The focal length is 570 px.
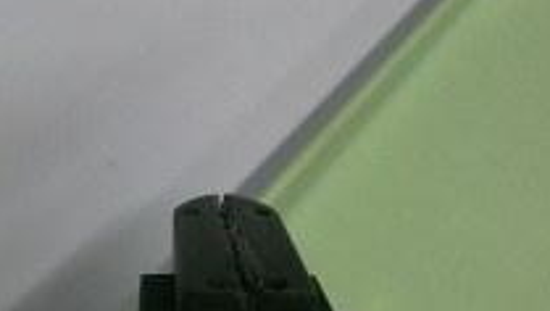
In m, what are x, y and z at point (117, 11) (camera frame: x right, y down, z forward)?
(-0.048, -0.043, 0.171)

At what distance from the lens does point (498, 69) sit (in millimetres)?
203

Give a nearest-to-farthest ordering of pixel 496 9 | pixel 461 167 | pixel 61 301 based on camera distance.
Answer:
pixel 61 301 < pixel 461 167 < pixel 496 9

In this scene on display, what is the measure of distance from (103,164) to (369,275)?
0.235ft

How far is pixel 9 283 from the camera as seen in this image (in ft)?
0.38

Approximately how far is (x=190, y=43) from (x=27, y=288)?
0.09 metres

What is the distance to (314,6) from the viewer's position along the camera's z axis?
0.654 ft

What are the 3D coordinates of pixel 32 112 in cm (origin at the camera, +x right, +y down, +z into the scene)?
(-6.3, -1.2, 14.3)

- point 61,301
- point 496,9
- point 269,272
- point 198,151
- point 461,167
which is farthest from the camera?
point 496,9

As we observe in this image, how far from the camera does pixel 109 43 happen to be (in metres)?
0.16

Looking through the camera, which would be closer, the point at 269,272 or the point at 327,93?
the point at 269,272

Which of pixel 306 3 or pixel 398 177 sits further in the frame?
pixel 306 3

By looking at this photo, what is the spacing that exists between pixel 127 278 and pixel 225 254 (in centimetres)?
5.2

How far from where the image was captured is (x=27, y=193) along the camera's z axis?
0.13m

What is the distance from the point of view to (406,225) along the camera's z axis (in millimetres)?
157

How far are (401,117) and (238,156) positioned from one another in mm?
53

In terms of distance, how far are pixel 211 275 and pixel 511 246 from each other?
112 millimetres

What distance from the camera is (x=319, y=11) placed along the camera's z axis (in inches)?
7.82

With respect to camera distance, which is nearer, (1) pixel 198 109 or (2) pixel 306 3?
(1) pixel 198 109

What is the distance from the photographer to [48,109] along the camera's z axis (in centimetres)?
14.5

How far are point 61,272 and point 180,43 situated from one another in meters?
0.08

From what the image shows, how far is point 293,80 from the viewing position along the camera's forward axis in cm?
17.6

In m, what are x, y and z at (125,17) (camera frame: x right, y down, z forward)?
(-0.045, -0.042, 0.171)
